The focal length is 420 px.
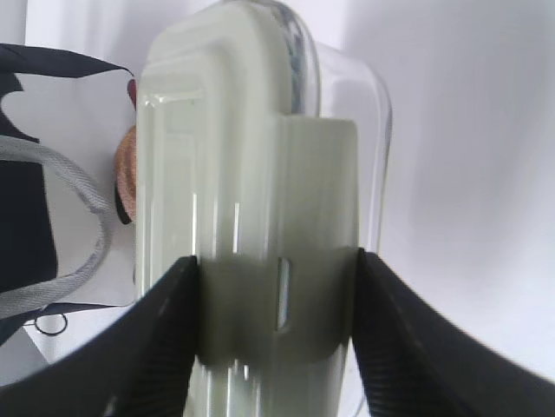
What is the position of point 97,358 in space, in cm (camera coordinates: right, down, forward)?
(-3.0, 2.7, 7.1)

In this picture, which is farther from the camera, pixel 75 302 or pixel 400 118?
pixel 75 302

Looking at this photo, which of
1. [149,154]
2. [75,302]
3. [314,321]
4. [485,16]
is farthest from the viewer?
[75,302]

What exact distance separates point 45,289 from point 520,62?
0.324 m

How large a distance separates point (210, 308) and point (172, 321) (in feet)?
0.065

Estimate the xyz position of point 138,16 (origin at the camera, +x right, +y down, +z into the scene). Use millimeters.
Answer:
(-156, -194, 473)

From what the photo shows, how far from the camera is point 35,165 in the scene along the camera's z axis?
30.7 cm

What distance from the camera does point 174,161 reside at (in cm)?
12.9

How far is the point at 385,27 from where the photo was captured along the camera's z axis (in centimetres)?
22.8

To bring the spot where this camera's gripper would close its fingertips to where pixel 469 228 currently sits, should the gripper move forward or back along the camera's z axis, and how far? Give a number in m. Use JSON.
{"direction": "forward", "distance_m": 0.073}

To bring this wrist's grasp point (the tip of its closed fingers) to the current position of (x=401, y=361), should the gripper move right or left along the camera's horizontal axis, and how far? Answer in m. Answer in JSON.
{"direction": "right", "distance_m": 0.023}

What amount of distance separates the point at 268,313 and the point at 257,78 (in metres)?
0.053

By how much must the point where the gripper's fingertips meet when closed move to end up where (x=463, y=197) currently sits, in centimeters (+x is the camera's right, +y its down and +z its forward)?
(8.5, -2.3, 7.5)

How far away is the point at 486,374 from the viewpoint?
65 mm

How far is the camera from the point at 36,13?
77.5 centimetres

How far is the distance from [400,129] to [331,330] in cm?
14.4

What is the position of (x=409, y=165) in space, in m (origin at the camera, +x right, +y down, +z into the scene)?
(0.066, -0.014, 0.217)

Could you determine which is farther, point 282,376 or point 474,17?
point 474,17

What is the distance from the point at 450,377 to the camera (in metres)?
0.064

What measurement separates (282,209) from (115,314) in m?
0.462

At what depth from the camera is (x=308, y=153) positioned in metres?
0.093

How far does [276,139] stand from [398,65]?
6.07 inches

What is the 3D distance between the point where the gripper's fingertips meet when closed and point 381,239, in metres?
0.121

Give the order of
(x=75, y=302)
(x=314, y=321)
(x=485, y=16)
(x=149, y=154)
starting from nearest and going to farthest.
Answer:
(x=314, y=321), (x=149, y=154), (x=485, y=16), (x=75, y=302)

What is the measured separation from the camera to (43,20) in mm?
743

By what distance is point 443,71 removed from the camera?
0.203 m

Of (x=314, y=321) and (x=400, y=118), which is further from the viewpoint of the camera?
(x=400, y=118)
